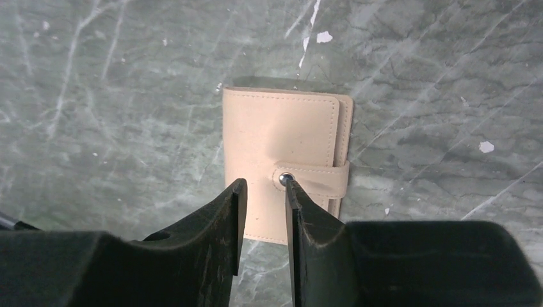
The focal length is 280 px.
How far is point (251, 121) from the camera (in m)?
0.175
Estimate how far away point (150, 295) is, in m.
0.046
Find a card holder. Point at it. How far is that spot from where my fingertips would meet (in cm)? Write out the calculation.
Where the fingertips would meet: pixel (265, 187), depth ≈ 14.9 cm
Card holder: pixel (285, 126), depth ≈ 17.2 cm
Ahead = object depth - fingertip depth = 17.2 - 14.9 = 2.3 cm
Right of the fingertips ≈ 1.1 cm
Down from the fingertips ≈ -3.5 cm
Straight-line distance = √(ahead² + right² + down²) = √(2.3² + 1.1² + (-3.5)²) = 4.3 cm
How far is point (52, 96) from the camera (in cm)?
22.6
